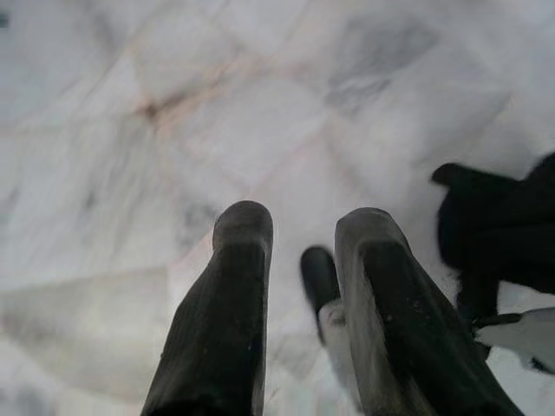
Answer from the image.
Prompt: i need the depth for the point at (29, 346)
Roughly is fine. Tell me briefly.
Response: From the viewpoint of this photo, the point at (29, 346) is 25 inches away.

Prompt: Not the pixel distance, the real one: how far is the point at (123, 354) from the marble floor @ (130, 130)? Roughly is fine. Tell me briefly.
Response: As the crow flies, the point at (123, 354) to the marble floor @ (130, 130) is 17 inches.

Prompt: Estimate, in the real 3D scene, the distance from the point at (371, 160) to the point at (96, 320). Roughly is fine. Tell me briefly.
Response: A string stretched from the point at (371, 160) to the point at (96, 320) would measure 23 inches.

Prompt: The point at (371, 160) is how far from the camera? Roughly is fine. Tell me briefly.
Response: The range from the camera to the point at (371, 160) is 26 inches.

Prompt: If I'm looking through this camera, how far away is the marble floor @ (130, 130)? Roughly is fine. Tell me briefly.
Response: The marble floor @ (130, 130) sits 26 inches from the camera.

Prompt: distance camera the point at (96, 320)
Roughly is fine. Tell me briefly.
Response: The distance between the lens and the point at (96, 320) is 25 inches.

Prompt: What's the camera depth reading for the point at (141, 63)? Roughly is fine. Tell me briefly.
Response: The range from the camera to the point at (141, 63) is 27 inches.

